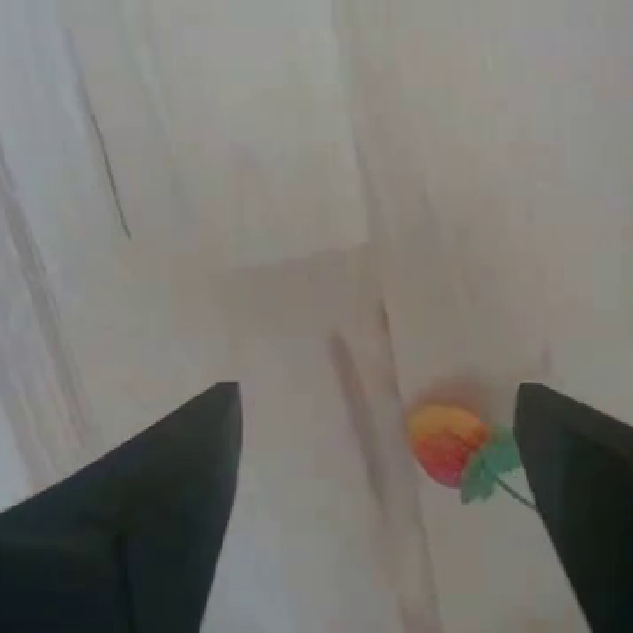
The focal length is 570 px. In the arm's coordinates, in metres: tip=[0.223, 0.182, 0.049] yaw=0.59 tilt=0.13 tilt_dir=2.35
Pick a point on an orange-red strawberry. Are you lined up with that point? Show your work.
Orange-red strawberry: pixel (451, 445)
Going straight down, the gripper lands at: (377, 328)
Gap right in the picture ≈ 0.022 m
Gap up in the picture ≈ -0.030 m
Picture right, in the arm's axes = (cos(yaw), sin(yaw)) = (cos(0.59), sin(0.59)) = (0.831, 0.556)
Picture up, in the arm's axes = (-sin(yaw), cos(yaw)) = (-0.556, 0.831)
Move = gap right · picture right + gap up · picture up = 0.022 · (0.831, 0.556) + (-0.030) · (-0.556, 0.831) = (0.035, -0.013) m
Goal = tip + move = (0.223, 0.182) + (0.035, -0.013) = (0.258, 0.169) m
Distance to move = √(0.035² + (-0.013)²) = 0.037 m
Lined up (within 0.02 m)? 0.037 ≥ 0.02, so no
